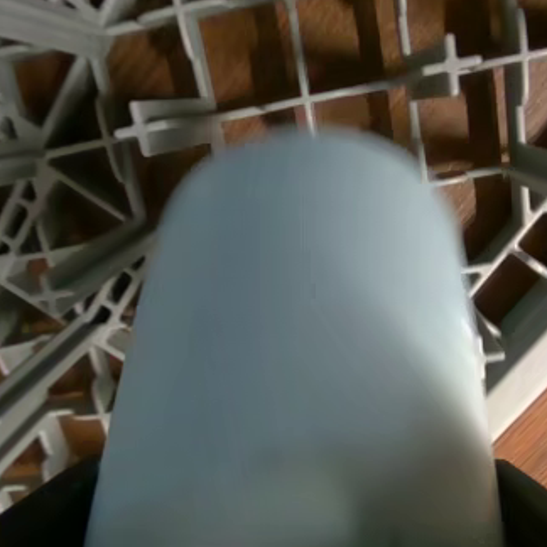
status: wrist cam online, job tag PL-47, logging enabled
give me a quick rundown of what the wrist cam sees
A smooth, pale blue-grey cup-like object fills the middle of the view, blurry because it's close to the camera. Behind it is a light grey plastic rack with an open lattice, sitting on a brown wood-grain surface.
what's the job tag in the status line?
PL-47
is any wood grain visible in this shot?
Yes, there is.
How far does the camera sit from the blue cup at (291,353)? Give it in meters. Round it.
0.08 metres
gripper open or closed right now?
It looks closed on an object, with dark finger edges just showing at the lower corners.
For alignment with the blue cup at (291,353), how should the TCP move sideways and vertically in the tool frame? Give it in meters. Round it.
left by 0.00 metres, up by 0.03 metres
